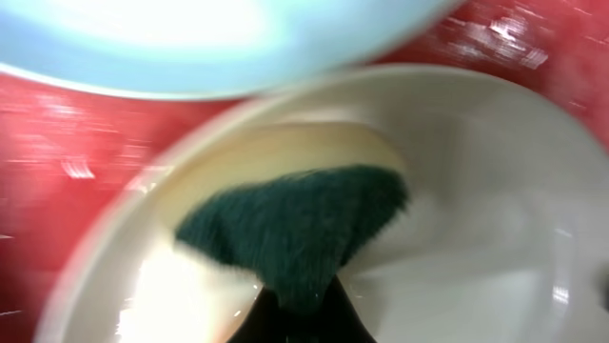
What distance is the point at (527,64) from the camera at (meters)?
0.099 m

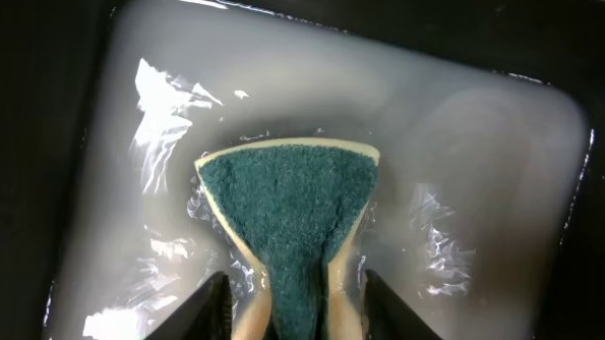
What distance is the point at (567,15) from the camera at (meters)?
0.082 m

